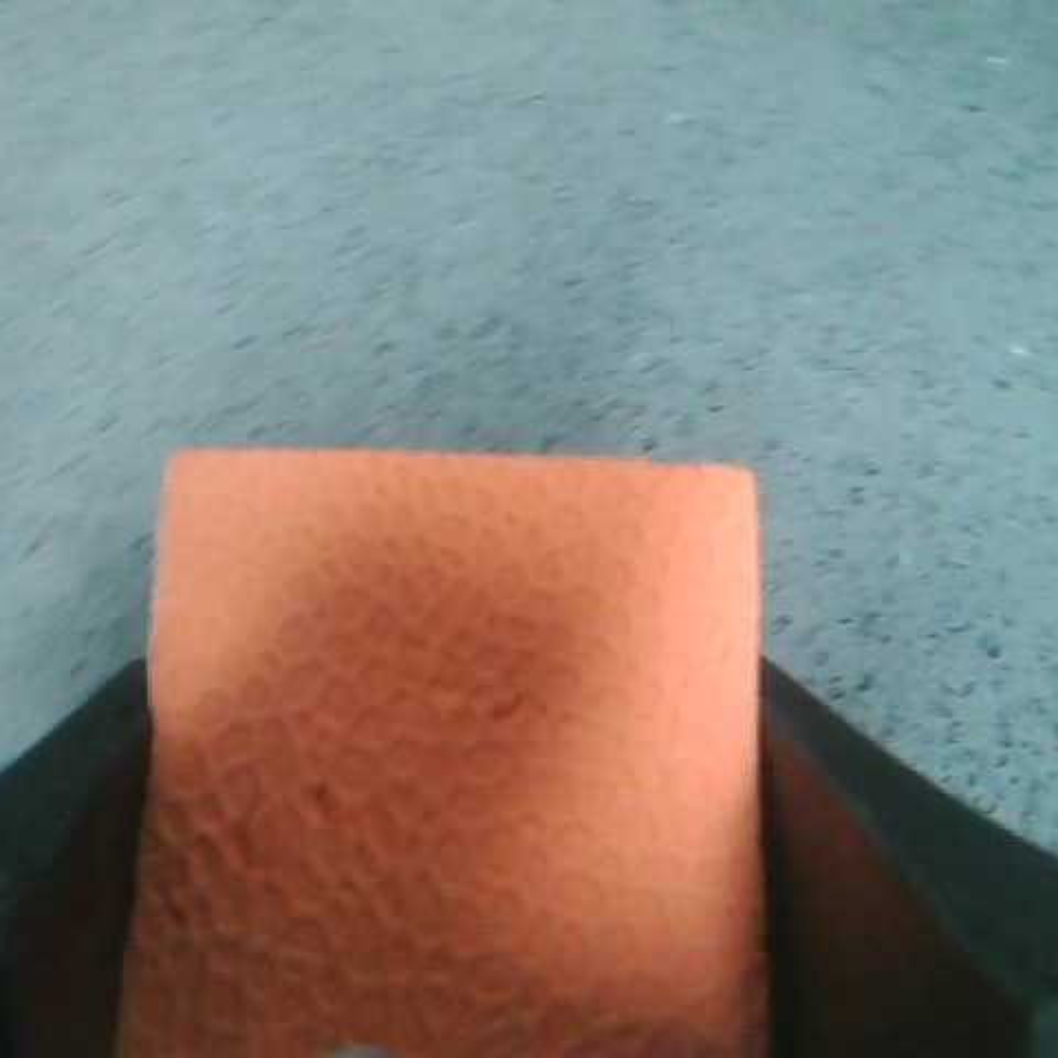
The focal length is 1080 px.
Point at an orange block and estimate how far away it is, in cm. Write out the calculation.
Pixel: (452, 821)
Edges: (155, 754), (754, 754)
Size in pixels = 754 - 155 = 599 px
Actual size ≈ 5.4 cm
Depth = focal length × actual size / size in pixels = 1080 × 5.4 / 599 = 9.7 cm
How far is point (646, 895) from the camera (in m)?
0.09
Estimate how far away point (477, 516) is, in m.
0.10
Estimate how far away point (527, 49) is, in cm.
25.6
